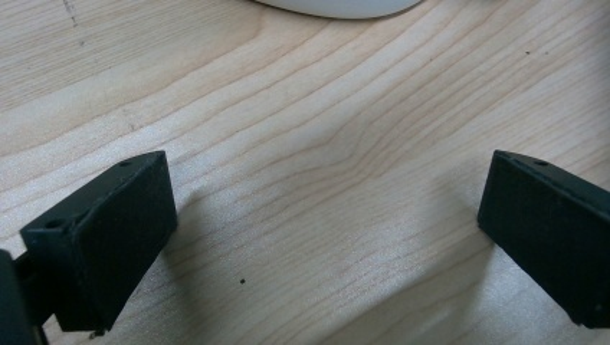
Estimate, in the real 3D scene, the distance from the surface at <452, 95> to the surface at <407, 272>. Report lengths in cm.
6.6
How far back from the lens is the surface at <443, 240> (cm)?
9.4
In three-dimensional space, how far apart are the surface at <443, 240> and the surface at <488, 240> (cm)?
1.4
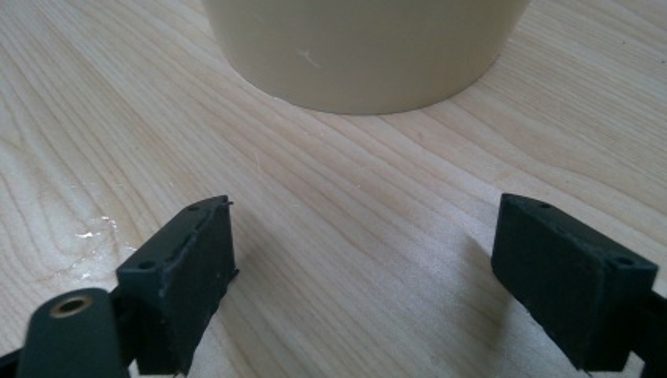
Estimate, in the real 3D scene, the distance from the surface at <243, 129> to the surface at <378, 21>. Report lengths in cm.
6.2
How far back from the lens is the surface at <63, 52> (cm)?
14.9
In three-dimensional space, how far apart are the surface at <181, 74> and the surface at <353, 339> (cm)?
12.2
